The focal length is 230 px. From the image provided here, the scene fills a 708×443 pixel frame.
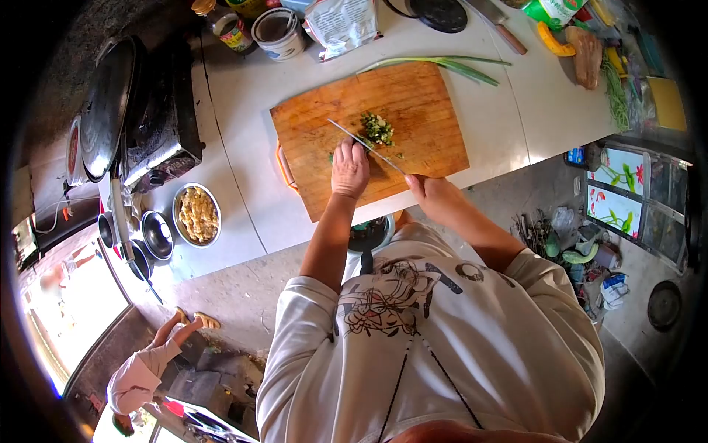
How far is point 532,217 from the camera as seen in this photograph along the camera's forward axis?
1.35 metres

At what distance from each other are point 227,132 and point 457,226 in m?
0.53

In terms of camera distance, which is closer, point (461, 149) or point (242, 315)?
point (461, 149)

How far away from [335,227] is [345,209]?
4.8 cm

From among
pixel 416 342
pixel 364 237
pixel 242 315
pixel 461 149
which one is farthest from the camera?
pixel 242 315

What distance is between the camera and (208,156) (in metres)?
0.46

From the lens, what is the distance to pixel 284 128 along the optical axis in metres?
0.45

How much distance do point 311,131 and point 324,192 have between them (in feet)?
0.45

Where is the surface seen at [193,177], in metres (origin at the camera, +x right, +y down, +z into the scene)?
(-0.421, -0.098, 0.458)

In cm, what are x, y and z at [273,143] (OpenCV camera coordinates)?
(-19.4, -16.6, 47.1)

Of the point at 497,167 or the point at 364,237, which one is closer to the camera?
the point at 497,167

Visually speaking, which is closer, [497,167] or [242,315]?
[497,167]

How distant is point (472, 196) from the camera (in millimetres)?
1334

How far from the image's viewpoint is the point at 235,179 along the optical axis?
0.49 m

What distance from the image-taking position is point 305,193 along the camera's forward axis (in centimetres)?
49.1

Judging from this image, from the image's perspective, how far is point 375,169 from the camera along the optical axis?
1.584 ft

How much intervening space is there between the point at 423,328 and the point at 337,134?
1.306ft

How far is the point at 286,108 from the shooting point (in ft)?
1.42

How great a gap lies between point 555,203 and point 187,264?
230.0 centimetres

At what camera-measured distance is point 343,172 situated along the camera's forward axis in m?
0.45

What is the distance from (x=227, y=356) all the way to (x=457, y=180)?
2413 millimetres

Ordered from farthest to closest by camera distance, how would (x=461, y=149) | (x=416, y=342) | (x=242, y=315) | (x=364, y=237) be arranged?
(x=242, y=315) > (x=364, y=237) > (x=461, y=149) > (x=416, y=342)

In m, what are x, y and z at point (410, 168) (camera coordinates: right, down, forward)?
(0.115, -0.106, 0.481)
